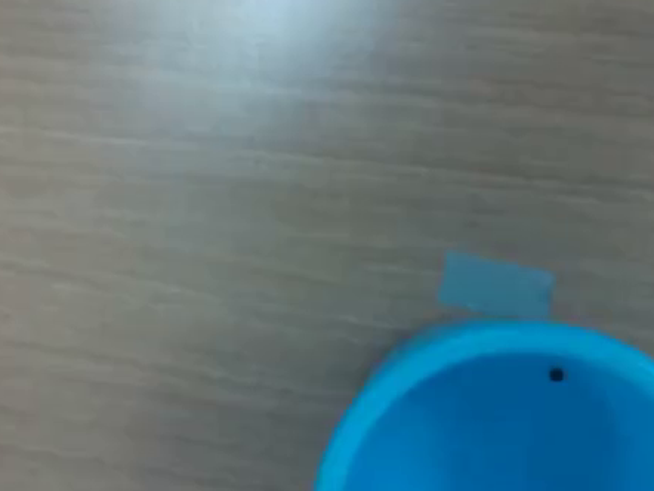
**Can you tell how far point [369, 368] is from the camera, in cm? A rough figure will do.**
28 cm.

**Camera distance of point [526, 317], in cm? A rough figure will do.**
28 cm.

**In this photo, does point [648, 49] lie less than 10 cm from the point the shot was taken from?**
Nope.

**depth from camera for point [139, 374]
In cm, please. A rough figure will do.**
29 cm.

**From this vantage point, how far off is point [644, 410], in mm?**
230 mm.

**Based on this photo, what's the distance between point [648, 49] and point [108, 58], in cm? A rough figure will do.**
16 cm.

